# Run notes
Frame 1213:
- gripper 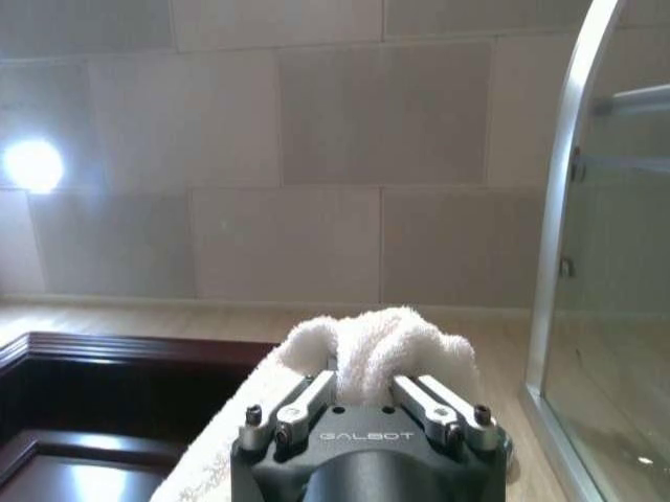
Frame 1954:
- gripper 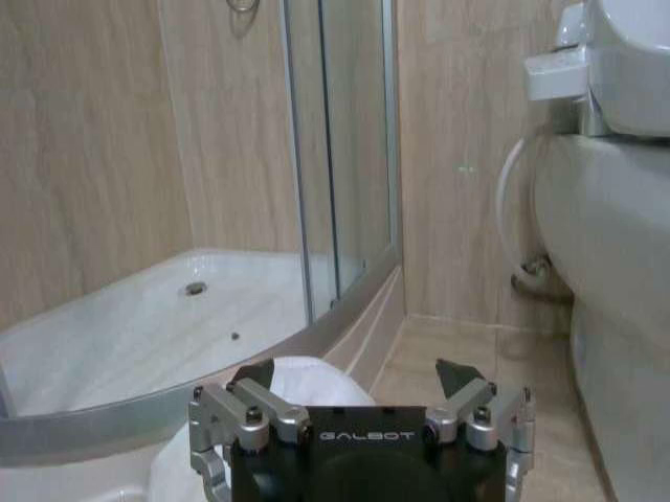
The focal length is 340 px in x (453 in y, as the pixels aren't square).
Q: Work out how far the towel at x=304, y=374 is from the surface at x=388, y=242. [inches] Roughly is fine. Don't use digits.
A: twenty-one inches
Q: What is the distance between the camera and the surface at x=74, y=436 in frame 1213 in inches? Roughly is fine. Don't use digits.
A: thirty-three inches
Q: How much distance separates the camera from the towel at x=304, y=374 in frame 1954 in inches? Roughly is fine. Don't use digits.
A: eighteen inches
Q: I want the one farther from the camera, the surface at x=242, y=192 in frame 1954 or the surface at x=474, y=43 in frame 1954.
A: the surface at x=242, y=192 in frame 1954
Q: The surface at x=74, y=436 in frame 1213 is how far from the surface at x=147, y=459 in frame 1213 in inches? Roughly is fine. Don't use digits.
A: nine inches
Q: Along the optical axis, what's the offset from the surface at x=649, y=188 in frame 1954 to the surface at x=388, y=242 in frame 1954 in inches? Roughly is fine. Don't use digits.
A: twenty-five inches
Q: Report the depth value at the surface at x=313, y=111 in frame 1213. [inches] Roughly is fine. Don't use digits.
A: thirty-eight inches
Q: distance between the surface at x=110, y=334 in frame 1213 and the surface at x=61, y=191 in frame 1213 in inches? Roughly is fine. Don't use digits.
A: seventeen inches
